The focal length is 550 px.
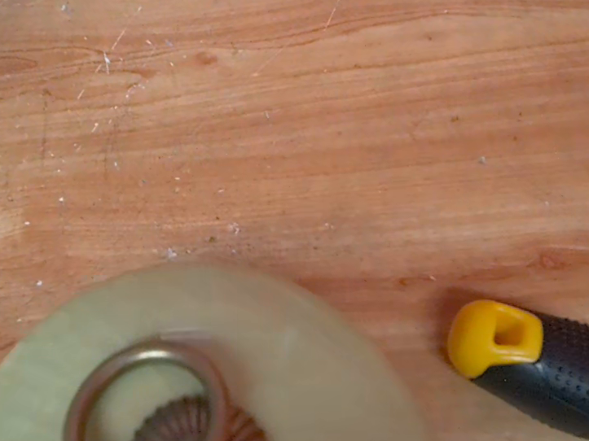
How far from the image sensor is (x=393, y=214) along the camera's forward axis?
0.23m

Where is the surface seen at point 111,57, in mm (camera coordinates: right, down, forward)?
(-89, -73, 250)

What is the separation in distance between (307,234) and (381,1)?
134 mm

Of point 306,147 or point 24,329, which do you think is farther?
point 306,147

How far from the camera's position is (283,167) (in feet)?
0.76

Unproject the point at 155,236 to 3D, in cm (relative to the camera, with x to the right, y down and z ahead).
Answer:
(-5.6, 0.6, 20.8)

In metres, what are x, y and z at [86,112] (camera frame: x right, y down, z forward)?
(-0.094, -0.046, 0.233)

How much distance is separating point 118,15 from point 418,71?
0.15 meters

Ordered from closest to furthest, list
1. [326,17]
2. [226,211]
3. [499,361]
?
[499,361] < [226,211] < [326,17]

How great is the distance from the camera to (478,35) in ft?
0.92

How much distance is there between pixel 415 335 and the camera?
203 millimetres

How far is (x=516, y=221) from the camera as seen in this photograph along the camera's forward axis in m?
0.23

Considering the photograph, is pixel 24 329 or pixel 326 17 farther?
pixel 326 17

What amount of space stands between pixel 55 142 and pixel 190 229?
7.2 cm

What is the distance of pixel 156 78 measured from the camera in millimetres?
247

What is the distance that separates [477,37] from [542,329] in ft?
0.49

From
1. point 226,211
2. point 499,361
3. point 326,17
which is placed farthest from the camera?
point 326,17

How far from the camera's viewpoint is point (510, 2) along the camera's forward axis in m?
0.29

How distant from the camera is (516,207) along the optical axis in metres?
0.23

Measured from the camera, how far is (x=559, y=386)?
0.583 ft

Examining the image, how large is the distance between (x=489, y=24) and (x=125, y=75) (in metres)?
0.18

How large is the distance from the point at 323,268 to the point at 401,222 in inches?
1.44

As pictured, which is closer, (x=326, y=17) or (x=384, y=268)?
(x=384, y=268)
